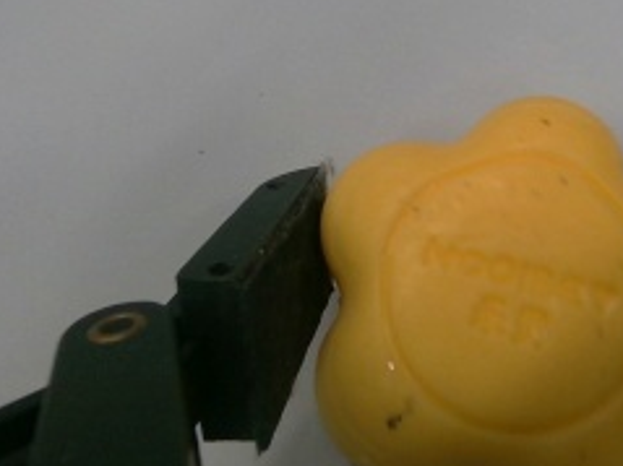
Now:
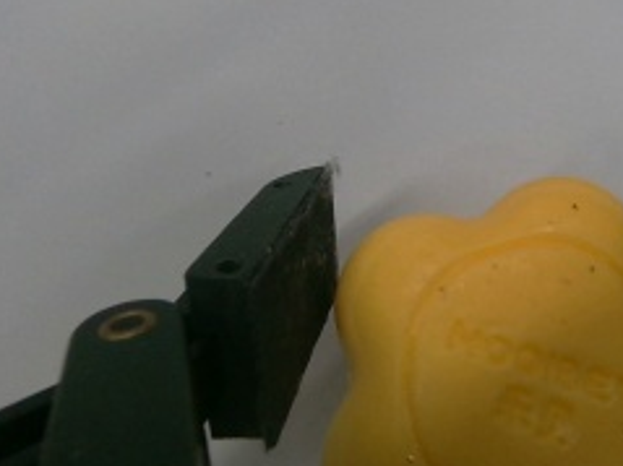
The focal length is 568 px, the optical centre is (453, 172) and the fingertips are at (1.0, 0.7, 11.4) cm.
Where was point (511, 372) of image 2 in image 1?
[486, 284]
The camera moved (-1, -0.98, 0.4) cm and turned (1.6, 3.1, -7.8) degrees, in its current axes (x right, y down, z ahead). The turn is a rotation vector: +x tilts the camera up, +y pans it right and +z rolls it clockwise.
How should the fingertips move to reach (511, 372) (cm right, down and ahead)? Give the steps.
In image 1: (486, 284)
Lens distortion: small
With the camera's turn undone = (486, 284) rotated by (-1.6, -3.1, 7.8) degrees = (439, 302)
Parallax in x = 439 − 511 = -72 px
Pixels from centre = 439 − 453 = -14 px
Depth = (focal length × move right − pixels from centre × move ahead) / parallax = (568 × (-1) − (-14) × 0.4) / (-72) = (-568 − (-5.6)) / (-72) = -562.4 / (-72) = 7.8 cm
Right of the camera = (x − centre x) × depth / focal length = (511 − 453) × 7.8 / 568 = 0.8 cm
Down from the camera = (y − centre y) × depth / focal length = (372 − 172) × 7.8 / 568 = 2.7 cm
From the fingertips = (right, down, depth) − fingertips = (0.8, 2.7, 7.8) − (1.0, 0.7, 11.4) = (-0.2, 2.0, -3.6) cm
Is that point where the fingertips would close? maybe
